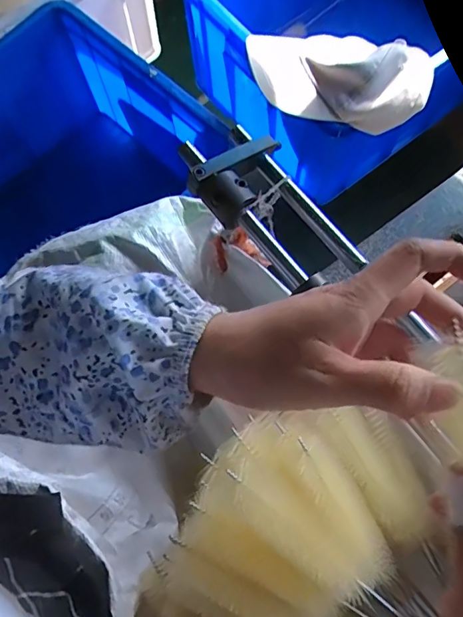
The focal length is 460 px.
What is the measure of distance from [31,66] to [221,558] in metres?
0.90

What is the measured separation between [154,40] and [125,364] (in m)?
1.07

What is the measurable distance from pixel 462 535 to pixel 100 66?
92.6cm

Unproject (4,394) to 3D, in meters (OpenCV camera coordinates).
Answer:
(-0.112, 0.043, 0.228)

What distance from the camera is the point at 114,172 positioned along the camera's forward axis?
3.496ft

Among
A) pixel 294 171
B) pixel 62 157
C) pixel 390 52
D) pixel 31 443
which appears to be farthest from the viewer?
pixel 62 157

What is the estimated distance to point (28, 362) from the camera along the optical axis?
0.741 ft

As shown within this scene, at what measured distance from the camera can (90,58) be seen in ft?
2.84

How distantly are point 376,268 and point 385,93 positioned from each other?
547 millimetres

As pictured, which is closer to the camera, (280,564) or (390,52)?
(280,564)

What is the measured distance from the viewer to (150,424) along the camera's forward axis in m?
0.22

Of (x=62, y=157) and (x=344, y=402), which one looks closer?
(x=344, y=402)

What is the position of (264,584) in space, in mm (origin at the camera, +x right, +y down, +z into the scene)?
(20, 165, 276)

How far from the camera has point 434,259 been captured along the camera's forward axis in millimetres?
203

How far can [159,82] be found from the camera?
0.74 metres

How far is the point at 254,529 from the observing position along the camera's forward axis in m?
0.27

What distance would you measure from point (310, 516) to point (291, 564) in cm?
3.1

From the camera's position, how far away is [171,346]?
203 mm

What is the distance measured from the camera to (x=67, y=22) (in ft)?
2.62

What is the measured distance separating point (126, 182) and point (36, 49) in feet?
1.08

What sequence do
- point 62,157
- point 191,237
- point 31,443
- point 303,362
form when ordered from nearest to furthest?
point 303,362
point 31,443
point 191,237
point 62,157

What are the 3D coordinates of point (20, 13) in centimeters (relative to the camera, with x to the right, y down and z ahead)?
(-38.1, -53.3, 83.3)

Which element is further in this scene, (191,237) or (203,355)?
(191,237)
